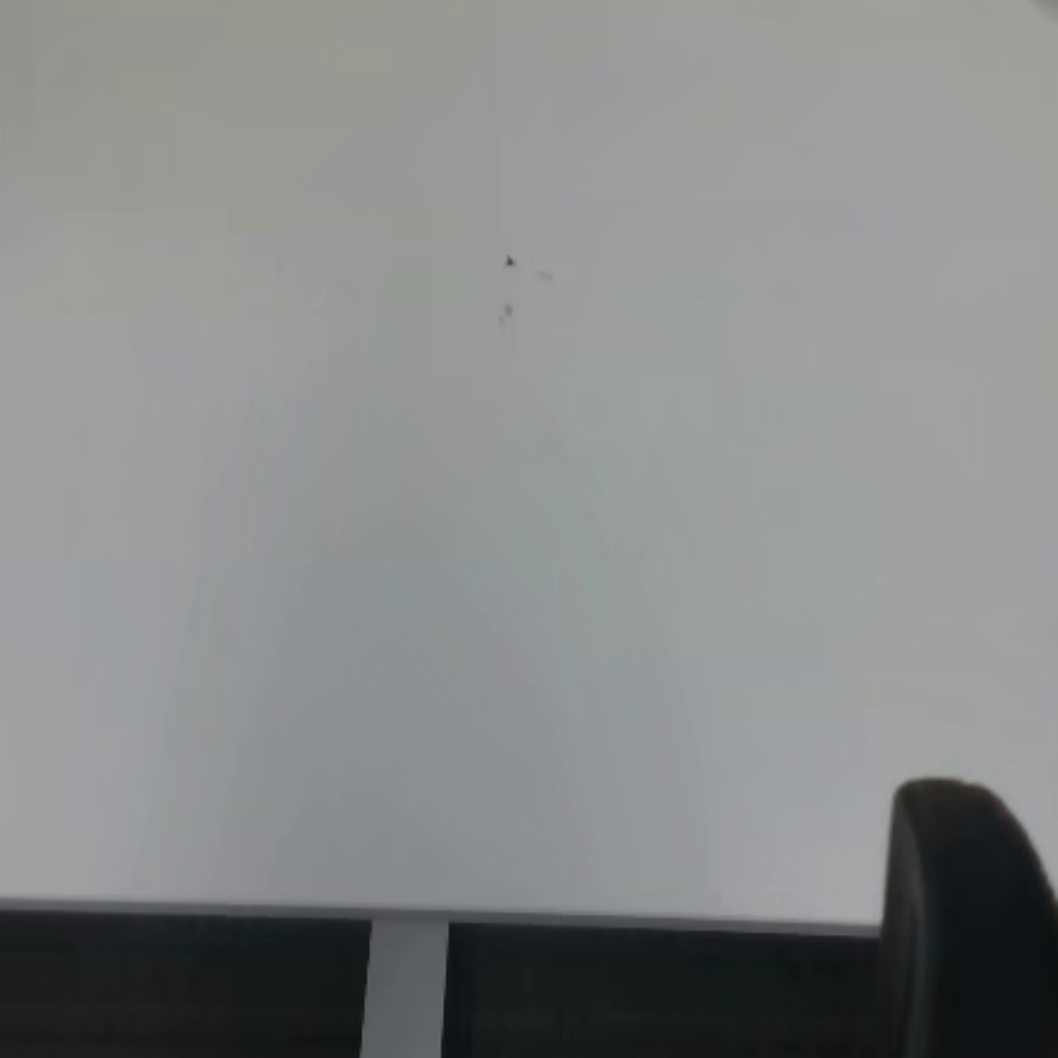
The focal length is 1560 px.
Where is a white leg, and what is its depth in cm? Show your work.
Position in the image: (406, 1031)
Edges: (363, 1024), (442, 1028)
Span in pixels = sqrt((442 - 363)^2 + (1028 - 1024)^2) = 79 px
Actual span ≈ 6.0 cm
Depth = focal length * actual span / span in pixels = 1560 * 6.0 / 79 = 118.5 cm
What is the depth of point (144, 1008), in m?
1.208
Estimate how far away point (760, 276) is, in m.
0.556
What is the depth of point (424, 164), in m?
0.575
